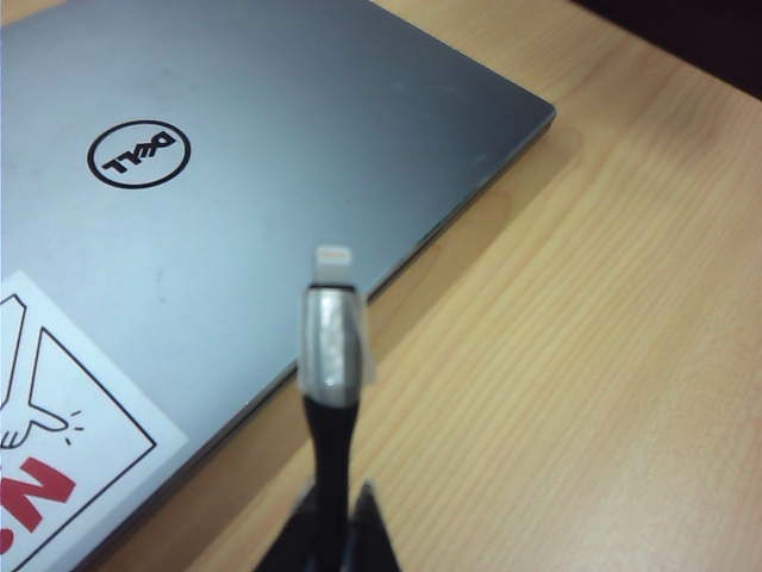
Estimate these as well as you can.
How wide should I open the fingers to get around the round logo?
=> The real width of the round logo is roughly 1.6 inches.
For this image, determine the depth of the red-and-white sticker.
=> Measured from the camera, the red-and-white sticker is 6.4 inches away.
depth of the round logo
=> The round logo appears at a camera distance of 8.9 inches.
